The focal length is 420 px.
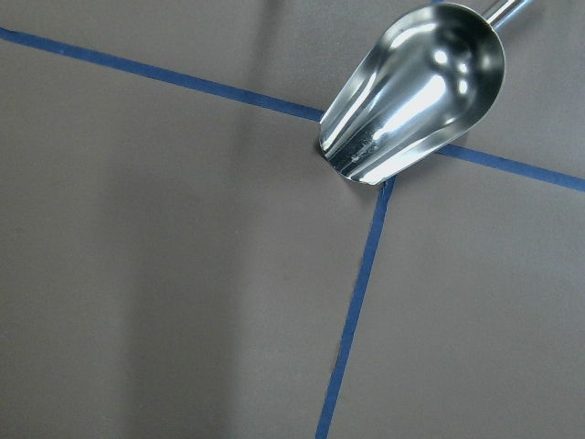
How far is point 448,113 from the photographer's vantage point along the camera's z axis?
0.330 metres

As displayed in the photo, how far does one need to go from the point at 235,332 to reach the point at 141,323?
0.080 m

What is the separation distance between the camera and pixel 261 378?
364 millimetres

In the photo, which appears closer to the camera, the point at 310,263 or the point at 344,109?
the point at 344,109

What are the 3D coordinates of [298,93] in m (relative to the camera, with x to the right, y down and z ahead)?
(0.004, -0.104, 0.353)

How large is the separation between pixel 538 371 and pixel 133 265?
0.362 meters

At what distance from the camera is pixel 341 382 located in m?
0.366

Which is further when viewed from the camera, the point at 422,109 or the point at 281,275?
the point at 281,275

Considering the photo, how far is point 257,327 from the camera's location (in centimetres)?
36.2

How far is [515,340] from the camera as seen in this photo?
1.202 ft

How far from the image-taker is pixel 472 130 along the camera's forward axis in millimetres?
357

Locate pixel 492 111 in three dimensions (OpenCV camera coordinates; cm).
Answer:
(16.7, -9.0, 35.6)

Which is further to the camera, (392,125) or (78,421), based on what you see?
(78,421)

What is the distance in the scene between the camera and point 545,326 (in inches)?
14.43

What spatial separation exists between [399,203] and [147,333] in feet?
0.793

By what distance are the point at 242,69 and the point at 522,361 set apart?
34.7cm

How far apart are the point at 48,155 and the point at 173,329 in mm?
179

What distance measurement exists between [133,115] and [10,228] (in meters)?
0.141

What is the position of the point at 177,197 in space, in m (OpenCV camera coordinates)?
(-0.097, -0.018, 0.355)

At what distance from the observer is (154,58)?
350 millimetres

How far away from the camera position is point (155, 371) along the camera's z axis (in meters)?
0.362
